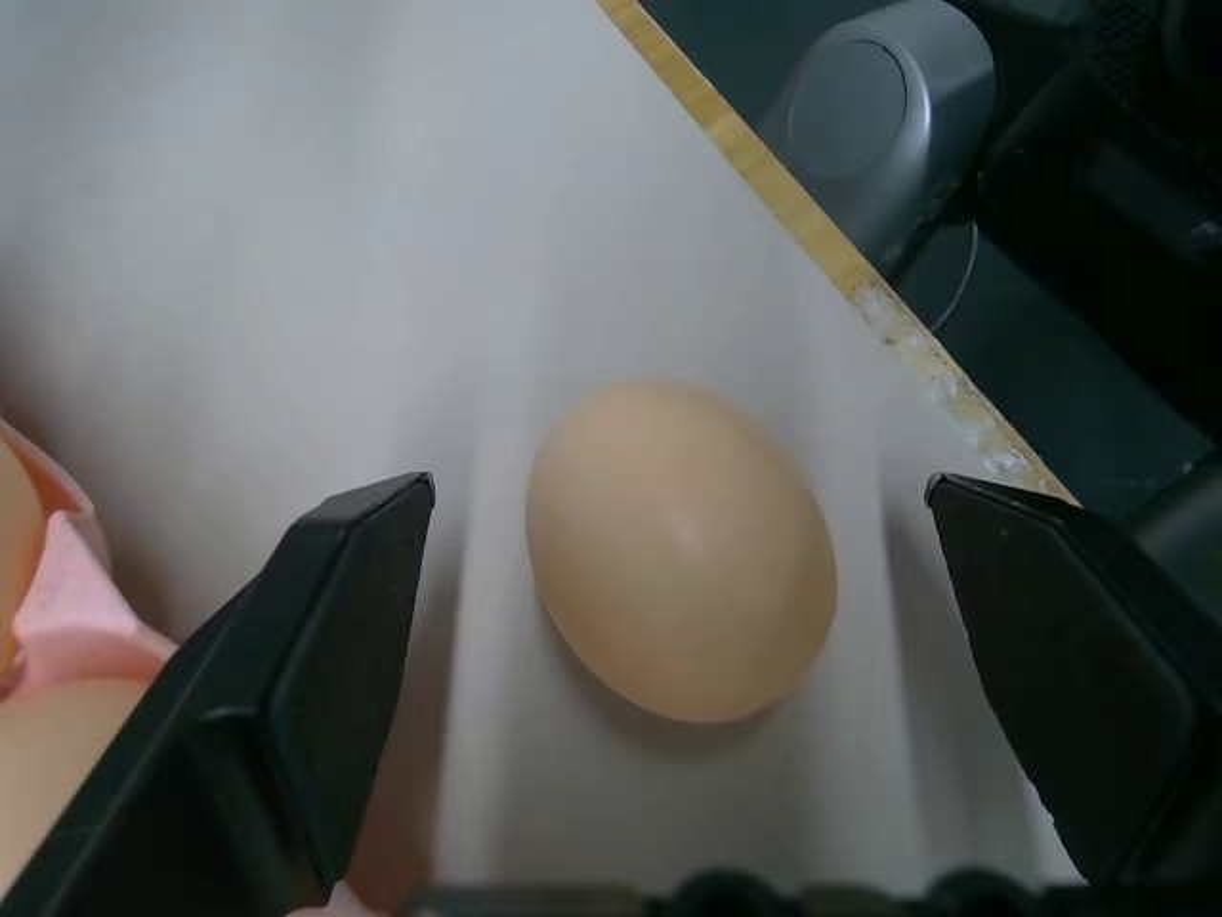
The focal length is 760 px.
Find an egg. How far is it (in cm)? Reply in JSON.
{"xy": [680, 543], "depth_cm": 8.3}
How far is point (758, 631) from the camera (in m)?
0.08
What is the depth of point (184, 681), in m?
0.06
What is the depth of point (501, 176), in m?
0.15
